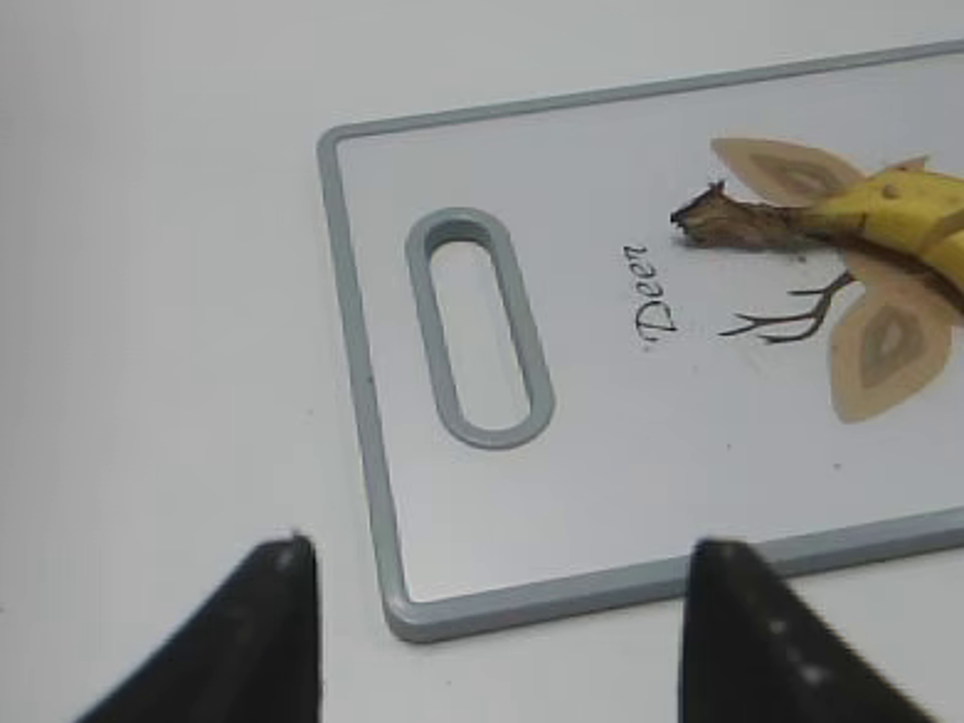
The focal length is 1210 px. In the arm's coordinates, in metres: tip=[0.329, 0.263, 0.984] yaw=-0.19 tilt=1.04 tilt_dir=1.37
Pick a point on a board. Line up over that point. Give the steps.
Board: at (654, 433)
Where the gripper would land: below the picture
Gap right in the picture ≈ 0.061 m
Gap up in the picture ≈ 0.171 m
Picture right, in the arm's axes = (cos(yaw), sin(yaw)) = (cos(-0.19), sin(-0.19)) = (0.982, -0.189)
Picture up, in the arm's axes = (-sin(yaw), cos(yaw)) = (0.189, 0.982)
Move = gap right × picture right + gap up × picture up = 0.061 × (0.982, -0.189) + 0.171 × (0.189, 0.982) = (0.092, 0.156) m
Goal = tip + move = (0.329, 0.263) + (0.092, 0.156) = (0.421, 0.419) m
Length of the move = √(0.092² + 0.156²) = 0.181 m
Lined up to begin with (within 0.02 m)? 0.181 ≥ 0.02, so no
